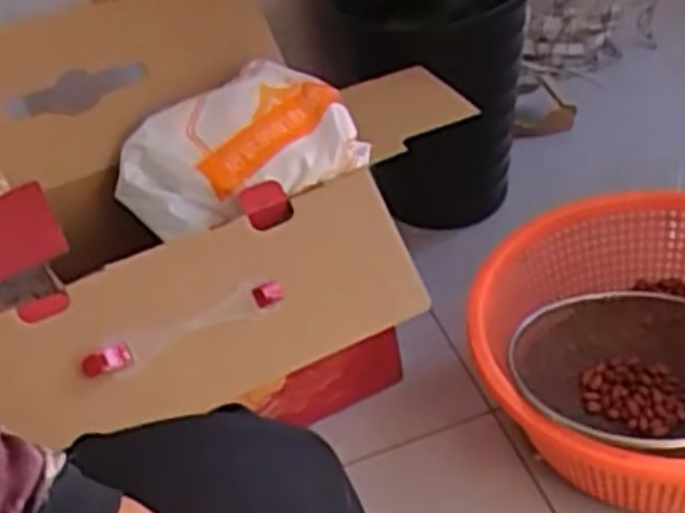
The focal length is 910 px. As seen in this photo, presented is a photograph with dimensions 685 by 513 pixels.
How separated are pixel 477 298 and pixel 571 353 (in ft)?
0.466

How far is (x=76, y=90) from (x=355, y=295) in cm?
30.9

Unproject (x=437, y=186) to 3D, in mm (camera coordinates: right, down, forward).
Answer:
(116, -85, 1108)

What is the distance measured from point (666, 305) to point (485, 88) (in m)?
0.305

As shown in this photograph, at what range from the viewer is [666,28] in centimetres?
128.0

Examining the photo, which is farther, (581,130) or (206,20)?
(581,130)

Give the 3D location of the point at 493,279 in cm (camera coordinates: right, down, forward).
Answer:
(14.9, 2.3, 88.5)

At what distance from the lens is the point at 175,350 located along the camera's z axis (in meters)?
0.753

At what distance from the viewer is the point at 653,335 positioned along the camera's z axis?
0.903 metres

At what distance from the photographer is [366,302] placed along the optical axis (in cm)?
75.8

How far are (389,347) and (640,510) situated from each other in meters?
0.294

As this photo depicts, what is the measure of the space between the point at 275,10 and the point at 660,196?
20.00 inches

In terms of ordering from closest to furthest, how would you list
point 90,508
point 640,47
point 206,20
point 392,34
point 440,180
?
point 90,508
point 206,20
point 392,34
point 440,180
point 640,47

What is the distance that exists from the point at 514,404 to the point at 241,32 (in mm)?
427

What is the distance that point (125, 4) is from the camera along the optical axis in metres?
0.843

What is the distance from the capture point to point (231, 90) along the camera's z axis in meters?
0.805

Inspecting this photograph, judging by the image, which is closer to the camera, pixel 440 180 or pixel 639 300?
pixel 639 300

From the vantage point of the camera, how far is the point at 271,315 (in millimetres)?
754

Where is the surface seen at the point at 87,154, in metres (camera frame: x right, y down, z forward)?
(-0.230, -0.092, 0.857)

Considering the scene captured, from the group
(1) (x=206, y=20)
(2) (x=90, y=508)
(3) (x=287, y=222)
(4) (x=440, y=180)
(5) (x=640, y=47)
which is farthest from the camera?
(5) (x=640, y=47)

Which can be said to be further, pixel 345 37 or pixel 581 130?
pixel 581 130

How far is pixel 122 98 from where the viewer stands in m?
0.849

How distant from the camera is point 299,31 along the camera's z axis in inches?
44.97
